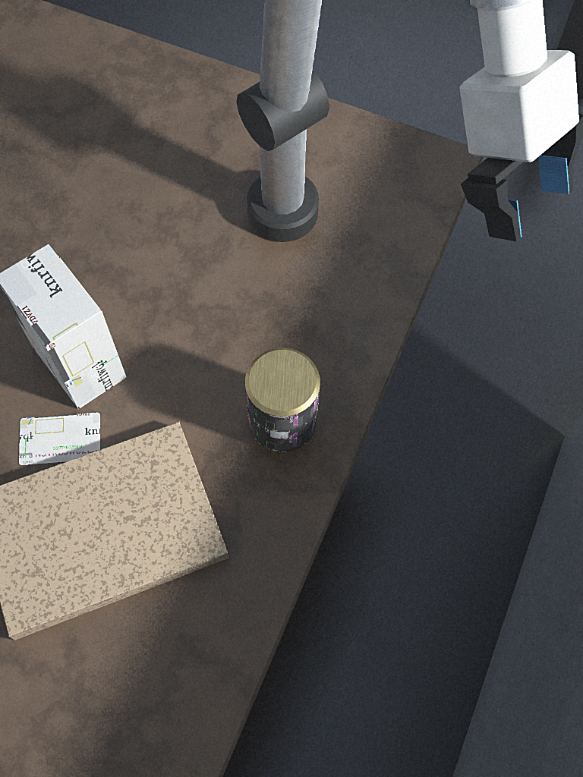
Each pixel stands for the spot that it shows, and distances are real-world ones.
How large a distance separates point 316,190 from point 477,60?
1252 millimetres

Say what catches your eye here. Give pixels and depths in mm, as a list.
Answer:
- box [102,530]: 939 mm

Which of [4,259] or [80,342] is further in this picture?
[4,259]

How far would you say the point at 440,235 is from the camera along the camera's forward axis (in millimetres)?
1112

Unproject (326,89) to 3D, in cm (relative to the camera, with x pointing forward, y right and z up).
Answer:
(212.1, 8.0, 68.2)

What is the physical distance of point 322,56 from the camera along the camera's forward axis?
216.0 cm

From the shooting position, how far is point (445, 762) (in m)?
1.548

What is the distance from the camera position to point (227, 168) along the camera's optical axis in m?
1.149

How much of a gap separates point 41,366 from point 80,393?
77 mm

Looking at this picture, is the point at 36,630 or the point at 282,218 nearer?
the point at 36,630

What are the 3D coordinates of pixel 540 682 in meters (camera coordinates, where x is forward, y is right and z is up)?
(1.174, 0.313, -0.371)

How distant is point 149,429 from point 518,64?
56.1cm

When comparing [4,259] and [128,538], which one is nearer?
[128,538]

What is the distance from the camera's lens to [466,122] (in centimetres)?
65.0

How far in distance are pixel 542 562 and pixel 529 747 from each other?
43.7 centimetres

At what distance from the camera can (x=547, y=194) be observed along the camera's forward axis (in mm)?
2009

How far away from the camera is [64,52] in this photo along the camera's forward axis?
1.221 metres

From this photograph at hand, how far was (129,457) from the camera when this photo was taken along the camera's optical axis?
0.970 m
